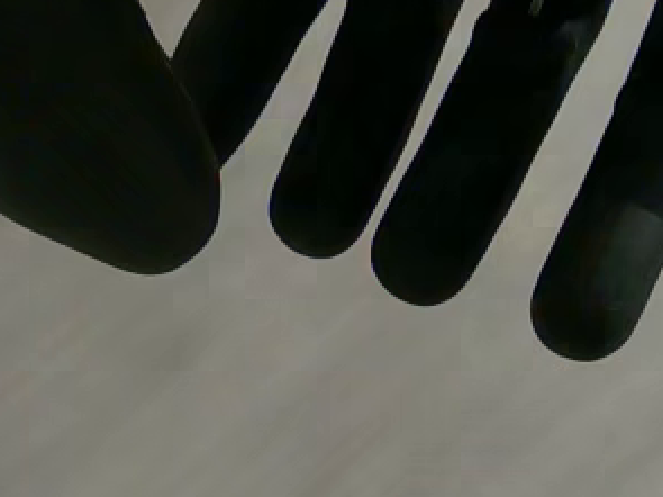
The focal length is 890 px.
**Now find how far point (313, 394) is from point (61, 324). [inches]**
5.9

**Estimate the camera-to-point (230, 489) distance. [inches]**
19.5

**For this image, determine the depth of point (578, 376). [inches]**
21.5

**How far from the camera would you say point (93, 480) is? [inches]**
19.0

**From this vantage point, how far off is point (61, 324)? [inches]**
19.7

